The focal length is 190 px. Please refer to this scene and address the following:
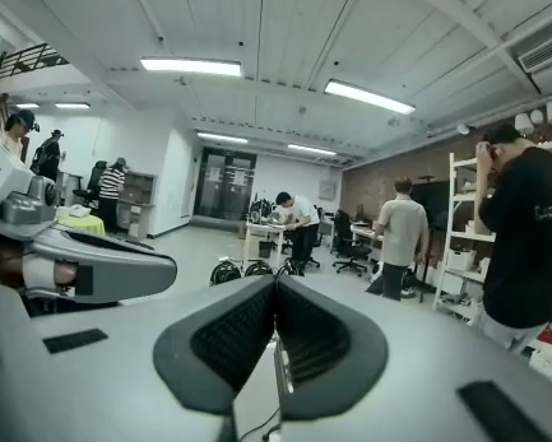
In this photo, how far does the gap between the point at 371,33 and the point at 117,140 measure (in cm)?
493.8

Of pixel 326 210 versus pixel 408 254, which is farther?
pixel 326 210

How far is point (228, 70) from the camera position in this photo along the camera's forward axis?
5.269 ft

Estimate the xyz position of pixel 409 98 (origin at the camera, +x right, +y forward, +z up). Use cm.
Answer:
(199.8, 209.8, 169.9)

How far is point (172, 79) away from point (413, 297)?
4871 millimetres

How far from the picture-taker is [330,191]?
5178 millimetres

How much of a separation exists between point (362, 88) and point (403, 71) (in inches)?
25.43

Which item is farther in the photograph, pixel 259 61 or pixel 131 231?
pixel 131 231

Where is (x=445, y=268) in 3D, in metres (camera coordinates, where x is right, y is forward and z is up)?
(2.011, 1.900, -0.659)

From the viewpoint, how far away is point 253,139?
4498mm

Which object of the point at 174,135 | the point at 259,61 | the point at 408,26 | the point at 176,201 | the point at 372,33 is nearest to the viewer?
the point at 408,26

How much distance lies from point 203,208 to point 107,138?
2925 millimetres

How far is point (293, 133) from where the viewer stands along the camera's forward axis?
4.375m

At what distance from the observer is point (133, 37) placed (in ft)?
4.481

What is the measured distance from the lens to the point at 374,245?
4.171m

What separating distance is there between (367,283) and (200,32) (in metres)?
4.233

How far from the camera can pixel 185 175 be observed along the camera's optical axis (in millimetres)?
4671

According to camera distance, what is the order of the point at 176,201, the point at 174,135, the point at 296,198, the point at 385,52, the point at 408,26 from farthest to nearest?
1. the point at 176,201
2. the point at 174,135
3. the point at 296,198
4. the point at 385,52
5. the point at 408,26

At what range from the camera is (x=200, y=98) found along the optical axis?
303.3 cm

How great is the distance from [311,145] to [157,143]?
352.5cm

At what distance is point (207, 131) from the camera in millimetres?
4270

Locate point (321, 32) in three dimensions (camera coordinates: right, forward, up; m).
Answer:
(0.474, 1.315, 1.847)
